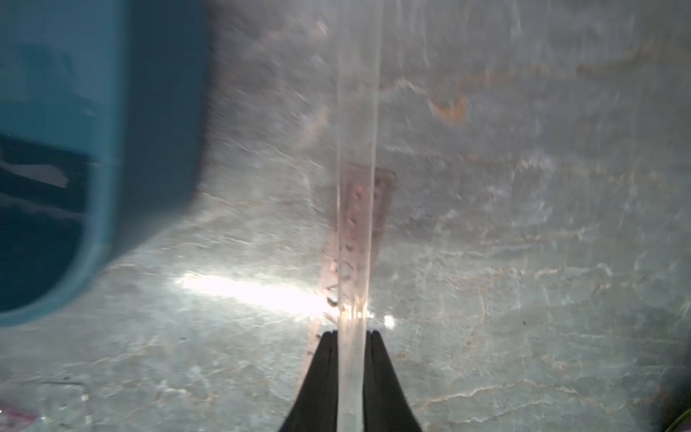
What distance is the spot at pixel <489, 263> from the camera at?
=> The depth of the spot at pixel <489, 263> is 156mm.
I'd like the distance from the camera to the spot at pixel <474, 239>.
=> The camera is separated from the spot at pixel <474, 239> by 153mm.
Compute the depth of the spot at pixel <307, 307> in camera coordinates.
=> The distance between the camera and the spot at pixel <307, 307> comes out to 159mm.
